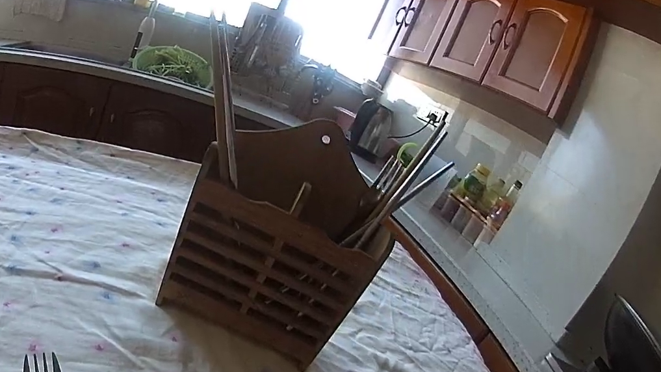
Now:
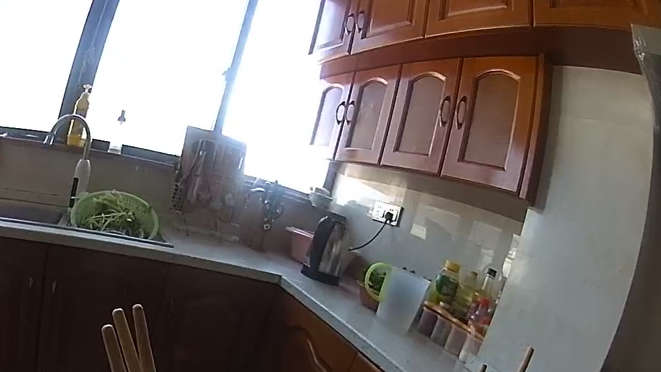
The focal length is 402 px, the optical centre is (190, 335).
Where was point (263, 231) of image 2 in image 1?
[312, 104]
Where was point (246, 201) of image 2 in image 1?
[299, 74]
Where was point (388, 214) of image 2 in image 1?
[432, 115]
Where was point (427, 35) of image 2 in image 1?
out of view
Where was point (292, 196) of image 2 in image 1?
[343, 81]
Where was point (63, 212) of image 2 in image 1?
[124, 61]
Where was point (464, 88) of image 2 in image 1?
[516, 17]
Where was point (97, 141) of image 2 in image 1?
[163, 6]
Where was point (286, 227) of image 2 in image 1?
[334, 106]
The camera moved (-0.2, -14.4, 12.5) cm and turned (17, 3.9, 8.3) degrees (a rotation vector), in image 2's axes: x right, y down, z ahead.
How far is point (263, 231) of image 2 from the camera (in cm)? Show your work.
In image 1: (312, 104)
Lens distortion: too large to triangulate
Depth: about 159.6 cm
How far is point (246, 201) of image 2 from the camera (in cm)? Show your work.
In image 1: (299, 74)
Lens distortion: too large to triangulate
Depth: about 155.1 cm
